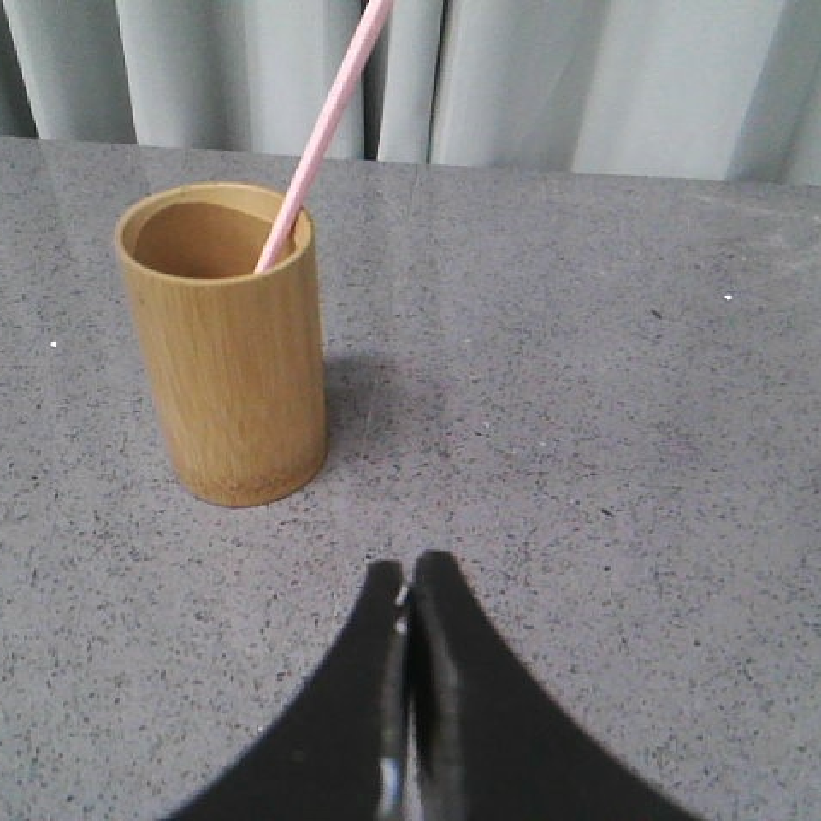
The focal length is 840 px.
the thin pink chopstick forward offset from the jaw tips along the tool axis = 259 mm
L/R of the thin pink chopstick w.r.t. gripper = left
the tan bamboo cylinder holder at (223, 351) along-axis offset from the fingertips = 221 mm
